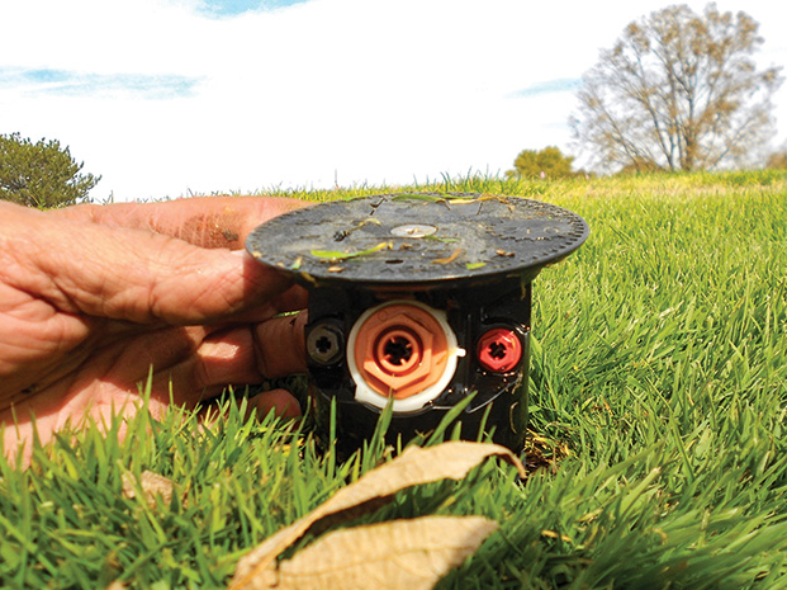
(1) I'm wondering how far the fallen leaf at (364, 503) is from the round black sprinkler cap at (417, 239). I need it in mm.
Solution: 137 mm
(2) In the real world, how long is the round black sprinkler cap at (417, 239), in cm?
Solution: 16.0 cm
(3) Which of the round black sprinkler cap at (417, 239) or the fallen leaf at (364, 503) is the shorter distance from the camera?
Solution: The fallen leaf
